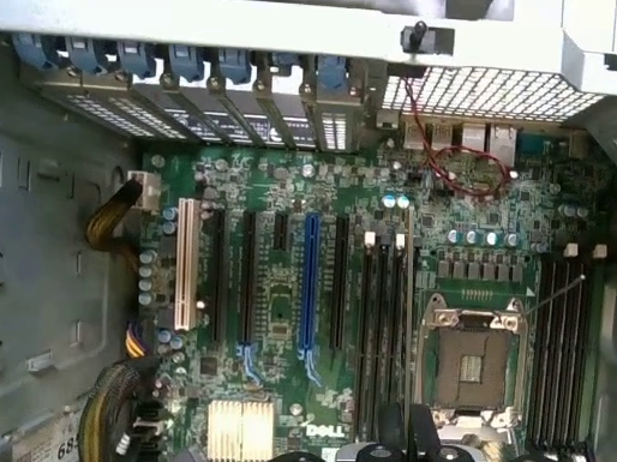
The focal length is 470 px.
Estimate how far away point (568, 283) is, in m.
0.332
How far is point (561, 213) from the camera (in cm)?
32.9
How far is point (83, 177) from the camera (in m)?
0.263
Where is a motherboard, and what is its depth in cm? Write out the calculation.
Location: (319, 288)
Endpoints: (139, 309), (540, 296)
Size in the image = √((540 − 139)² + (309 − 296)²) = 401 px
Physical size ≈ 27.9 cm
Distance = focal length × physical size ÷ size in the image = 470 × 27.9 ÷ 401 = 32.7 cm
